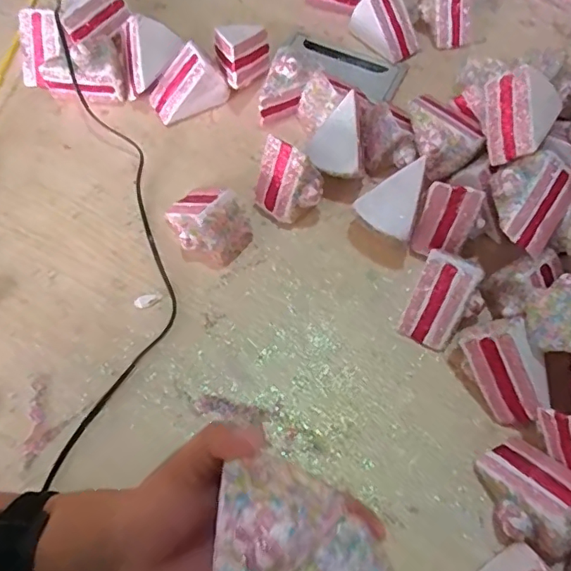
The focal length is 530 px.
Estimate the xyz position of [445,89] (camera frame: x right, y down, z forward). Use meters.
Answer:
(0.205, -0.252, 0.673)

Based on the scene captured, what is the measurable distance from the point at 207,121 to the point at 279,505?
0.483m

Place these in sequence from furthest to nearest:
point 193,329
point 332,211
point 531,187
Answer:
point 332,211 → point 193,329 → point 531,187

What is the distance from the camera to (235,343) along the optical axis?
51.7 centimetres

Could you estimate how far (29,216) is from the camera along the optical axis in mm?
575

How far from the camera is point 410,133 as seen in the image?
1.852 ft

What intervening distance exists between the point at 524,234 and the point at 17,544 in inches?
17.76

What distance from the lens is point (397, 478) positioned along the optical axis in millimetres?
475

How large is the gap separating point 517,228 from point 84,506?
16.01 inches

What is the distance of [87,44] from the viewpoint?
61.9 centimetres

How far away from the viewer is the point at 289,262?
0.555 m

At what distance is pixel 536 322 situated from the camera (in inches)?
17.90

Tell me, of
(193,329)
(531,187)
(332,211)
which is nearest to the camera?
(531,187)

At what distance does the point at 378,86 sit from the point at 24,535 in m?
0.588

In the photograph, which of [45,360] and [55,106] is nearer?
[45,360]

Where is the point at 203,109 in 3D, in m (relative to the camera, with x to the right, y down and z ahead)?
(-0.098, -0.211, 0.632)

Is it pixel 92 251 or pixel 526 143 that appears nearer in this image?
pixel 526 143

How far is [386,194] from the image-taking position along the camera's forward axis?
1.701 feet

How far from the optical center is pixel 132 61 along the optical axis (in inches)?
23.53

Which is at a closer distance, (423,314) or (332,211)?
(423,314)

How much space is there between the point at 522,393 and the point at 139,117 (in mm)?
506

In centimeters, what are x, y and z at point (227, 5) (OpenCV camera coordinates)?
(-8.2, -39.0, 73.1)

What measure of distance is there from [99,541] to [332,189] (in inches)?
16.01
